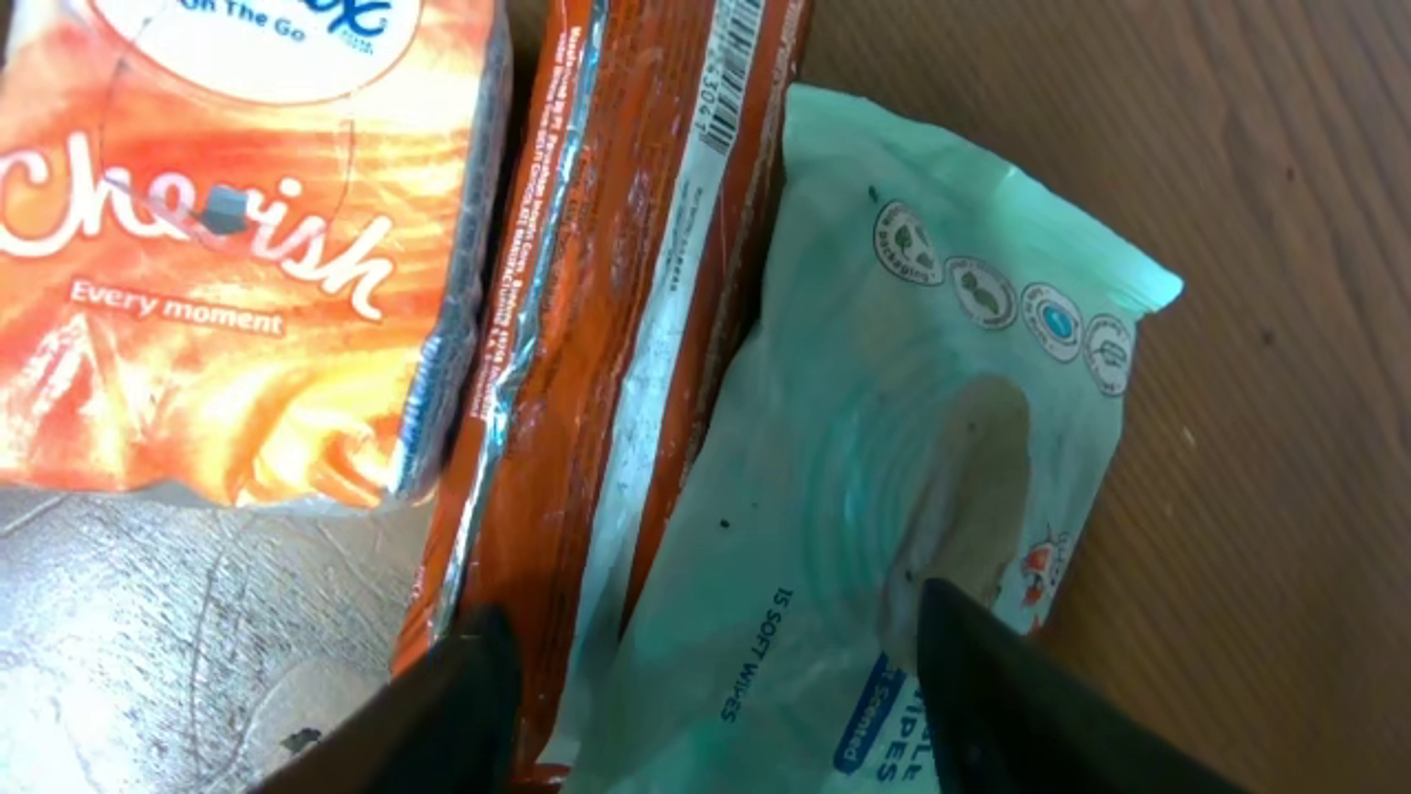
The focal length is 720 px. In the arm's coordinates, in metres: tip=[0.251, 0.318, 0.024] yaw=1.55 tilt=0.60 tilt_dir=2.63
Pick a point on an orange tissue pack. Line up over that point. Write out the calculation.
Orange tissue pack: pixel (221, 243)
Where the gripper would land: (690, 650)
Offset right in the image ~ -0.059 m
Offset up in the image ~ 0.051 m
Image right, in the arm's axes = (cos(yaw), sin(yaw)) = (cos(1.55), sin(1.55)) = (0.021, 1.000)
Image up, in the arm's axes = (-sin(yaw), cos(yaw)) = (-1.000, 0.021)
Move = offset right * image right + offset up * image up = -0.059 * (0.021, 1.000) + 0.051 * (-1.000, 0.021) = (-0.052, -0.058) m
New position = tip + move = (0.251, 0.318) + (-0.052, -0.058) = (0.199, 0.260) m
Length of the move = sqrt((-0.052)**2 + (-0.058)**2) = 0.078 m
Lined up already (within 0.02 m)? 0.078 >= 0.02, so no
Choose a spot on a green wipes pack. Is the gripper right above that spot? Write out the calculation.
Green wipes pack: pixel (885, 462)
Where the gripper would land: (690, 650)
Offset right in the image ~ 0.026 m
Offset up in the image ~ 0.027 m
Image right, in the arm's axes = (cos(yaw), sin(yaw)) = (cos(1.55), sin(1.55)) = (0.021, 1.000)
Image up, in the arm's axes = (-sin(yaw), cos(yaw)) = (-1.000, 0.021)
Move = offset right * image right + offset up * image up = 0.026 * (0.021, 1.000) + 0.027 * (-1.000, 0.021) = (-0.026, 0.027) m
New position = tip + move = (0.251, 0.318) + (-0.026, 0.027) = (0.225, 0.345) m
Length of the move = sqrt((-0.026)**2 + 0.027**2) = 0.037 m
Lined up (within 0.02 m)? 0.037 >= 0.02, so no
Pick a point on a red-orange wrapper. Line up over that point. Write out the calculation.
Red-orange wrapper: pixel (640, 243)
Where the gripper would land: (690, 650)
Offset right in the image ~ -0.008 m
Offset up in the image ~ 0.057 m
Image right, in the arm's axes = (cos(yaw), sin(yaw)) = (cos(1.55), sin(1.55)) = (0.021, 1.000)
Image up, in the arm's axes = (-sin(yaw), cos(yaw)) = (-1.000, 0.021)
Move = offset right * image right + offset up * image up = -0.008 * (0.021, 1.000) + 0.057 * (-1.000, 0.021) = (-0.057, -0.007) m
New position = tip + move = (0.251, 0.318) + (-0.057, -0.007) = (0.194, 0.311) m
Length of the move = sqrt((-0.057)**2 + (-0.007)**2) = 0.057 m
Lined up already (within 0.02 m)? 0.057 >= 0.02, so no
